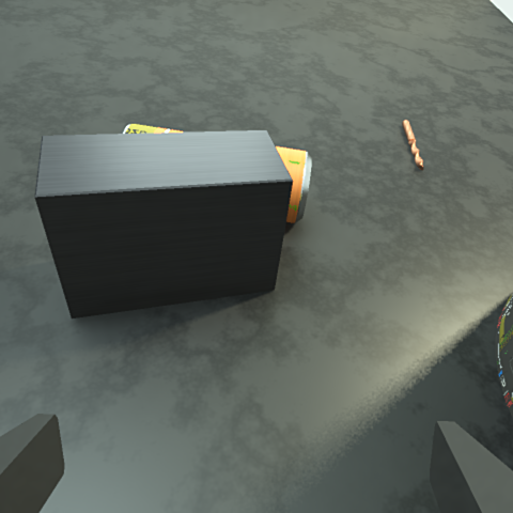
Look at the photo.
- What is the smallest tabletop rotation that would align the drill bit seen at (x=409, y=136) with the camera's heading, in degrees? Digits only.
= 1
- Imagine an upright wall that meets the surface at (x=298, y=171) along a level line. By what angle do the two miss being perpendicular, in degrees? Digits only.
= 32
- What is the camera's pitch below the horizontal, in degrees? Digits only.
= 44
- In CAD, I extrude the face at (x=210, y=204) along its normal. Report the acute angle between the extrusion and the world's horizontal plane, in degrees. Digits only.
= 0
